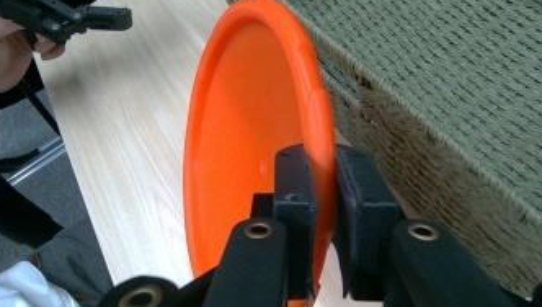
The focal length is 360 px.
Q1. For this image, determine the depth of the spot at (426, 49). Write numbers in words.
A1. thirty-four centimetres

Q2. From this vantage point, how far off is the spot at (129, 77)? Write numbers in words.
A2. forty-five centimetres

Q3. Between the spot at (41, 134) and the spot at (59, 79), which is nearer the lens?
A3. the spot at (59, 79)

